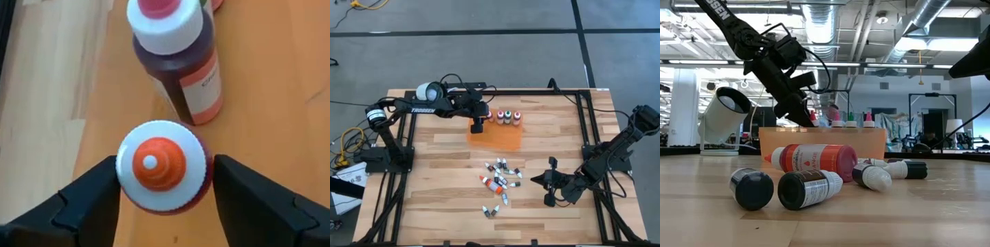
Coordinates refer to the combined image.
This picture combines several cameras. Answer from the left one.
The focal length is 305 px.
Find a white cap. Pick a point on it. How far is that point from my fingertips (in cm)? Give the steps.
Where the fingertips would meet: pixel (169, 171), depth ≈ 11.0 cm
White cap: pixel (131, 179), depth ≈ 9.3 cm
Forward = object depth - fingertip depth = 9.3 - 11.0 = -1.7 cm
Right of the fingertips ≈ -1.3 cm
Down from the fingertips ≈ 0.0 cm
Total distance = √(forward² + right² + down²) = √((-1.7)² + (-1.3)² + 0.0²) = 2.1 cm
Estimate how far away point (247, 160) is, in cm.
16.7
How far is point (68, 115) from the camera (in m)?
0.206
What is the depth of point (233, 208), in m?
0.087
